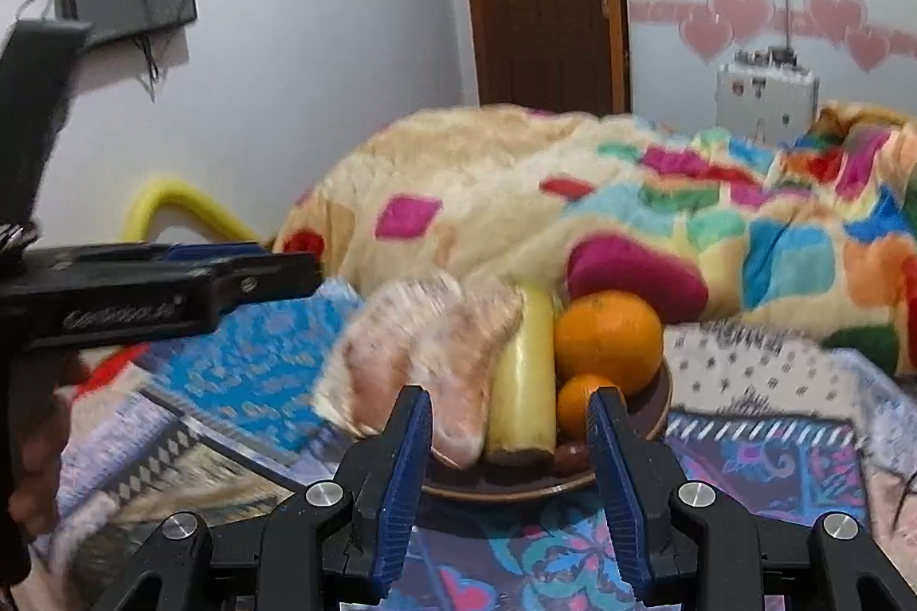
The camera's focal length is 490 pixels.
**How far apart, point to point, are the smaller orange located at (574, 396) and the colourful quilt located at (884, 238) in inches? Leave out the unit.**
20.1

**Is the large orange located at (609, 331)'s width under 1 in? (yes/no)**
No.

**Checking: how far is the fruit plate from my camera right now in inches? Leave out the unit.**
9.1

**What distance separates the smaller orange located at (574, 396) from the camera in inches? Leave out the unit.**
9.6

